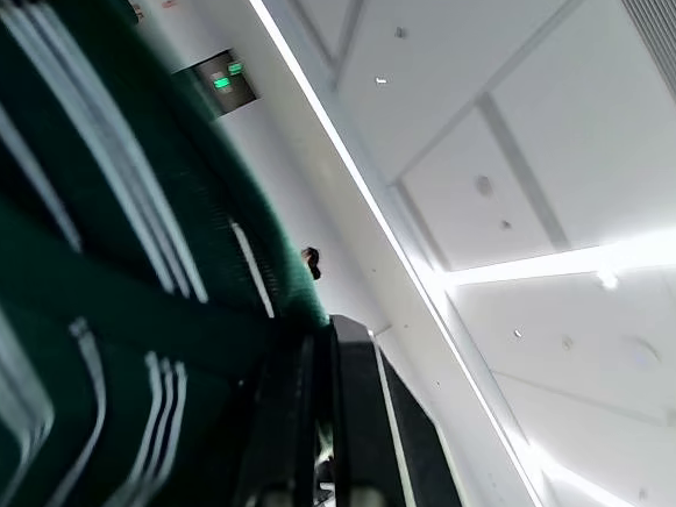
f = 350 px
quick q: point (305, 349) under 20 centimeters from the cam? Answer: yes
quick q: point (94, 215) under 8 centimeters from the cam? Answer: no
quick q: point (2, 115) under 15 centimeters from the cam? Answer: yes
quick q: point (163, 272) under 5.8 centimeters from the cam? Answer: no
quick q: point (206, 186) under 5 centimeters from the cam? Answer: no
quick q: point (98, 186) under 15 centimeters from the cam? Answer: yes
